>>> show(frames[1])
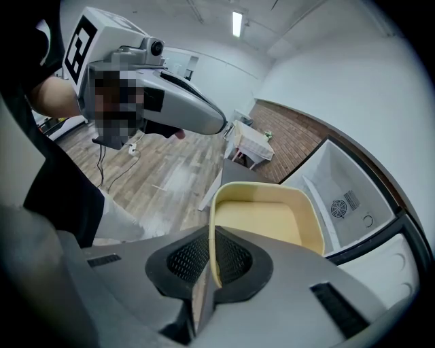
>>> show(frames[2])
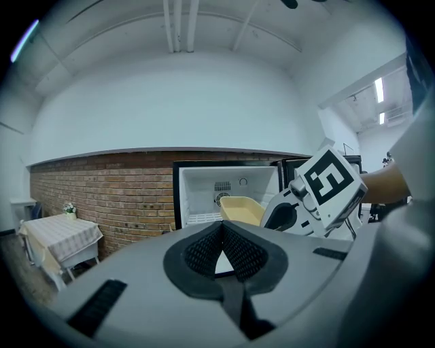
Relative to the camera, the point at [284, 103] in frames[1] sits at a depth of 4.2 feet.
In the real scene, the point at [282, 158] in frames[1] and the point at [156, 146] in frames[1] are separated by 6.3 feet, point to point.
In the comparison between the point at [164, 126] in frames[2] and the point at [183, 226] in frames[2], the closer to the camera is the point at [183, 226] in frames[2].
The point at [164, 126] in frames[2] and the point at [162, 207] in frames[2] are 2.1 feet apart.
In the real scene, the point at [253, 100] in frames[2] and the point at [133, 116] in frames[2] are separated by 3.7 feet, point to point.
